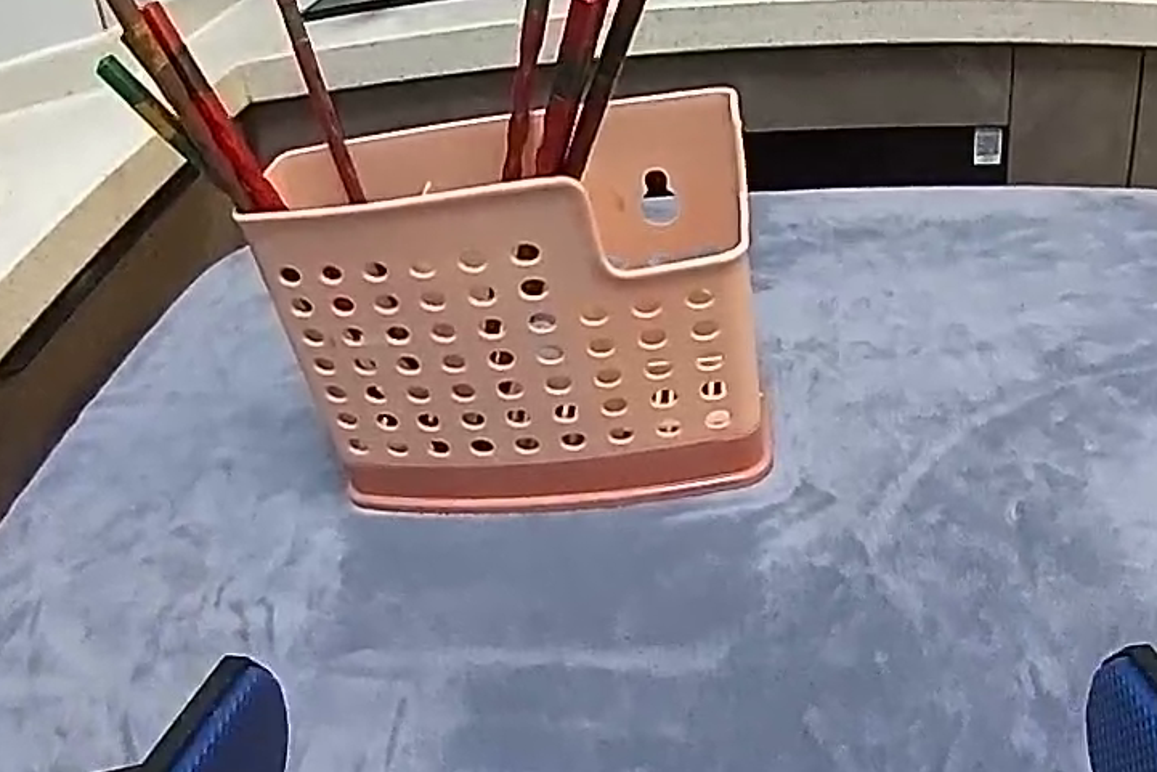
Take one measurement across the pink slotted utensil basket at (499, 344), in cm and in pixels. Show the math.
Physical size ≈ 16.0 cm
Edge pixels: (481, 117), (530, 509)
Size in the image = √((530 − 481)² + (509 − 117)²) = 395 px
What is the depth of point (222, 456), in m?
0.46
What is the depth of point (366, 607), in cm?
37.1
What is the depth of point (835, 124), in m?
0.83
